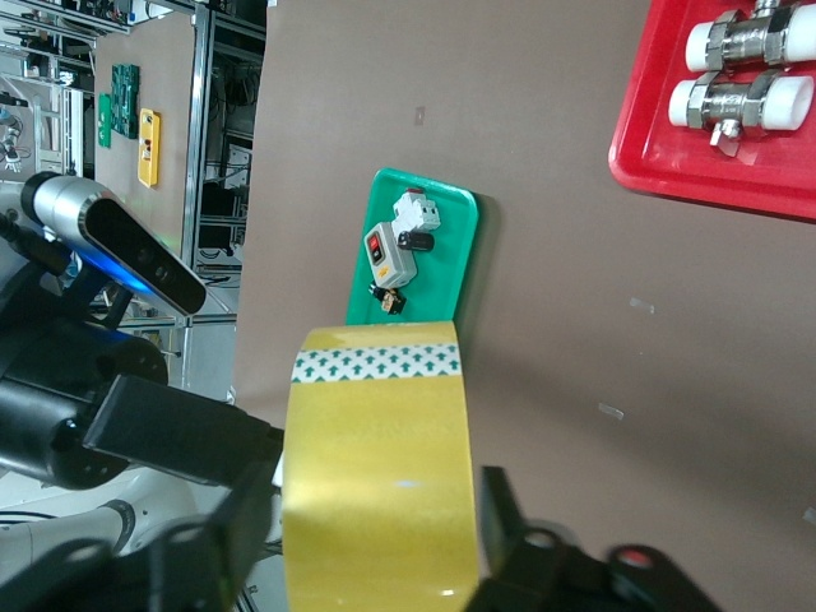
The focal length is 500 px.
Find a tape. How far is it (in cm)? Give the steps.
Pixel: (378, 474)
Edge pixels: (285, 473), (471, 466)
Apparent span = sqrt((471 - 285)^2 + (473 - 466)^2) = 186 px
Physical span: about 4.2 cm
Depth = focal length * physical span / apparent span = 500 * 4.2 / 186 = 11.3 cm
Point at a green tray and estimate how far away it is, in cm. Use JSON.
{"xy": [431, 293], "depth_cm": 80.4}
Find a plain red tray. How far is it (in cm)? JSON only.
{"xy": [658, 158], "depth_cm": 52.3}
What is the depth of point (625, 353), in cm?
56.2
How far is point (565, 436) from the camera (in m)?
0.627
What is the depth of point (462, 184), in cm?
75.4
